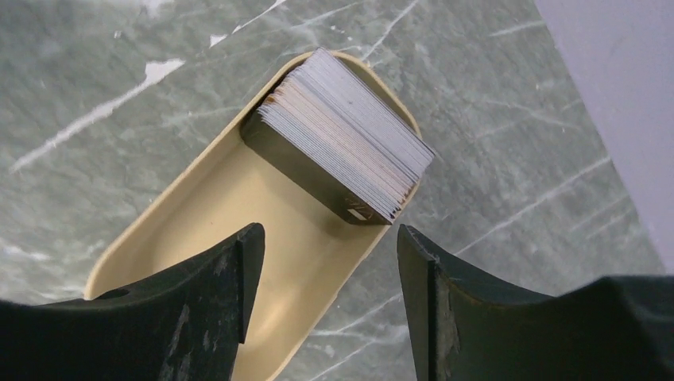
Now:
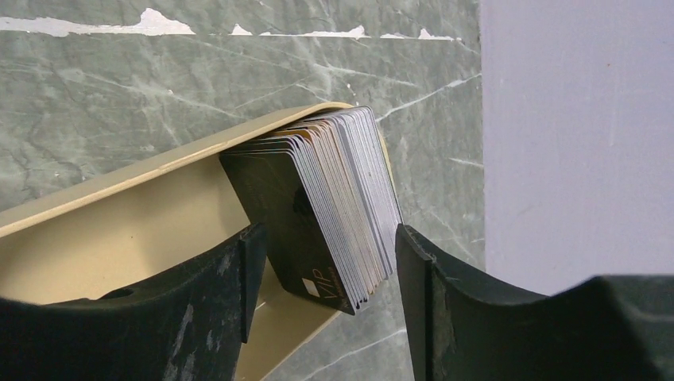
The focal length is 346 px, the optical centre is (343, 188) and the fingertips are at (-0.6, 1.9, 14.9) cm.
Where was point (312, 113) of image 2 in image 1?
[281, 76]
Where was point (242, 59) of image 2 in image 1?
[228, 59]
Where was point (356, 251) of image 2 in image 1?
[367, 171]
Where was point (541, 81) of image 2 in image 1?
out of view
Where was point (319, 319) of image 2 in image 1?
[371, 238]
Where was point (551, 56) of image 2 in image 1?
out of view
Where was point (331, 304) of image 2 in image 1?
[376, 222]
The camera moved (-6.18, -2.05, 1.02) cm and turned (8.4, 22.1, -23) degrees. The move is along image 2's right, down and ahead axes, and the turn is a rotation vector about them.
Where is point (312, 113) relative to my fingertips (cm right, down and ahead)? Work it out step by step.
Same point in image 1: (281, 76)
Lens distortion: small
With the camera's turn undone = (281, 76) rotated by (-8.4, -22.1, 23) degrees = (182, 74)
Disparity in x = 182 - 312 = -130 px
Pixels from centre = 182 - 343 = -161 px
Depth = (focal length × move right - pixels from centre × move ahead) / disparity = (346 × (-6.18) - (-161) × 1.02) / (-130) = (-2138.28 - (-164.22)) / (-130) = -1974.06 / (-130) = 15.2 cm
Right of the camera = (x - centre x) × depth / focal length = (312 - 343) × 15.2 / 346 = -1.4 cm
Down from the camera = (y - centre y) × depth / focal length = (113 - 188) × 15.2 / 346 = -3.3 cm
Offset = (right, down, depth) - fingertips = (-1.4, -3.3, 15.2) - (-0.6, 1.9, 14.9) = (-0.8, -5.2, 0.3) cm
Between the fingers? no
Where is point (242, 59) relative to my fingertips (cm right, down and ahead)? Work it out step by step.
Same point in image 1: (228, 59)
Lens distortion: small
With the camera's turn undone = (228, 59) rotated by (-8.4, -22.1, 23) degrees = (130, 27)
Disparity in x = 130 - 242 = -112 px
Pixels from centre = 130 - 343 = -213 px
Depth = (focal length × move right - pixels from centre × move ahead) / disparity = (346 × (-6.18) - (-213) × 1.02) / (-112) = (-2138.28 - (-217.26)) / (-112) = -1921.02 / (-112) = 17.2 cm
Right of the camera = (x - centre x) × depth / focal length = (242 - 343) × 17.2 / 346 = -5.0 cm
Down from the camera = (y - centre y) × depth / focal length = (59 - 188) × 17.2 / 346 = -6.4 cm
Offset = (right, down, depth) - fingertips = (-5.0, -6.4, 17.2) - (-0.6, 1.9, 14.9) = (-4.4, -8.3, 2.3) cm
Between the fingers? no
